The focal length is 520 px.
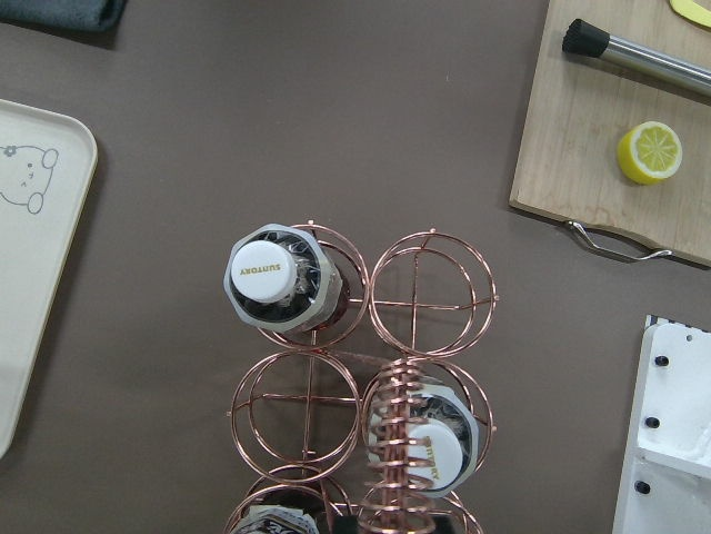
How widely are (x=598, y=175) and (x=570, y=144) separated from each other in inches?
1.66

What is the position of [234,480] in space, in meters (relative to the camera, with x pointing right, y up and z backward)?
(-0.104, -0.180, -0.444)

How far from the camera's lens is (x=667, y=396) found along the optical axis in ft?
1.647

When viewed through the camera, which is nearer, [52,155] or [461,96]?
[52,155]

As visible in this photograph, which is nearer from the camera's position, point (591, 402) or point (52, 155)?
point (52, 155)

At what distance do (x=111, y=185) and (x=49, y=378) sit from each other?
17.3 centimetres

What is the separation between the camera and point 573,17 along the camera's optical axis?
21.33 inches

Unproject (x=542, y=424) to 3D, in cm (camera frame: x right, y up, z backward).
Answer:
(17.8, -14.7, -49.2)

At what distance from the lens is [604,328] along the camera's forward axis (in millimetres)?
515

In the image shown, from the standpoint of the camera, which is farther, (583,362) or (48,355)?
(583,362)

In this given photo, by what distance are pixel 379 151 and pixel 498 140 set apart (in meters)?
0.124

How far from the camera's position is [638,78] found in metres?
0.543

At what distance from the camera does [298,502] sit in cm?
43.1

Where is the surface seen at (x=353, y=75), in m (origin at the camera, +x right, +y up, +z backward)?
(-0.002, 0.192, -0.508)

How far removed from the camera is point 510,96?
1.745 ft

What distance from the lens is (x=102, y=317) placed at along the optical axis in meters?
0.444

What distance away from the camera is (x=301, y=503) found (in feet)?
1.415

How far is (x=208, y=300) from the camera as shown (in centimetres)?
45.9

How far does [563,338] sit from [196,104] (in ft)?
1.368

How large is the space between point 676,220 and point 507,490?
321 millimetres

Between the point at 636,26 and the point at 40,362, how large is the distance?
66.9 cm
